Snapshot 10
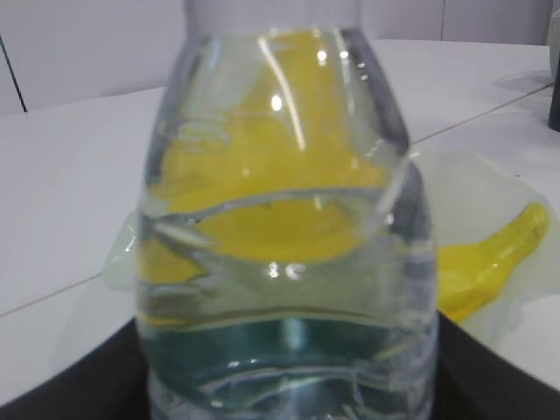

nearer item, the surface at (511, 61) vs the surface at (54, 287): surface at (54, 287)
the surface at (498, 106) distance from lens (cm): 46
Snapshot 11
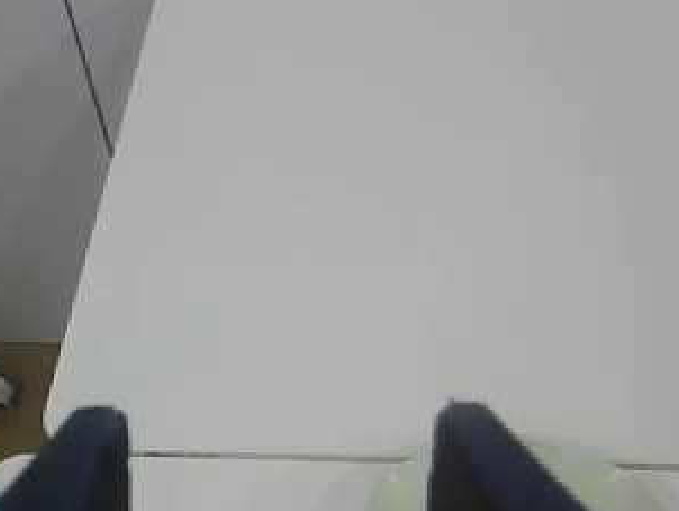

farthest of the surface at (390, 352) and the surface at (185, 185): surface at (185, 185)
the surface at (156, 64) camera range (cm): 104
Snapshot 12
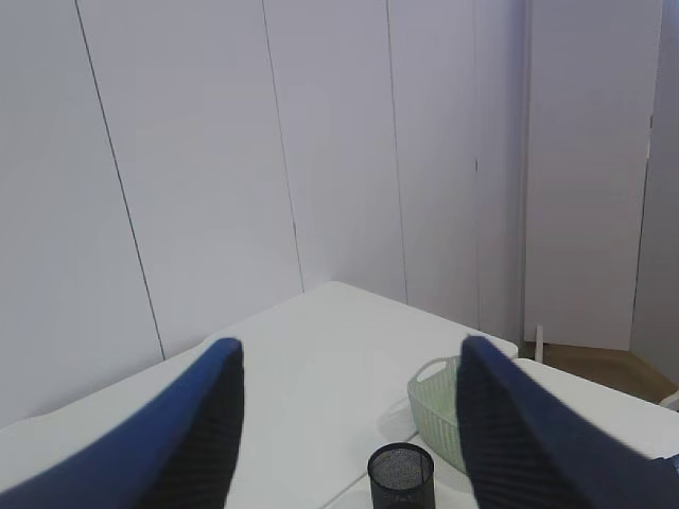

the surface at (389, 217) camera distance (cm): 159
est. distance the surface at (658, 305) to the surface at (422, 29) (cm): 129
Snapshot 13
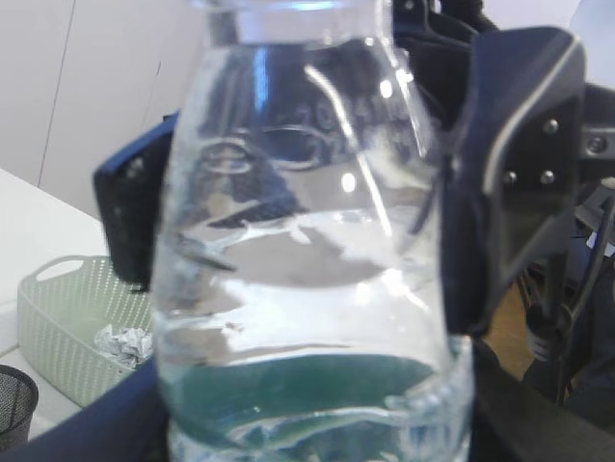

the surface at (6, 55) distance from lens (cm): 104
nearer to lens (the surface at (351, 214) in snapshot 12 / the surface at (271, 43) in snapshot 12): surface at (271, 43) in snapshot 12
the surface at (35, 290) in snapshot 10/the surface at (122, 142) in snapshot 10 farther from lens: surface at (122, 142) in snapshot 10
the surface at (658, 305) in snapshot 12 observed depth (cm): 189
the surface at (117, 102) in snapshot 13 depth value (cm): 144
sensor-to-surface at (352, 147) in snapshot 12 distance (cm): 143
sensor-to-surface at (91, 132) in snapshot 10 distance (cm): 47
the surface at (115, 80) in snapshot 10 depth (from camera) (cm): 83
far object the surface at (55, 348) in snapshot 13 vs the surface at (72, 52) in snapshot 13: surface at (72, 52) in snapshot 13
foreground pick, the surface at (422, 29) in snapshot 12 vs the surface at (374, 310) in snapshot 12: surface at (374, 310) in snapshot 12
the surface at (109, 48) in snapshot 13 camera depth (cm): 130
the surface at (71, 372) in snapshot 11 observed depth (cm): 81
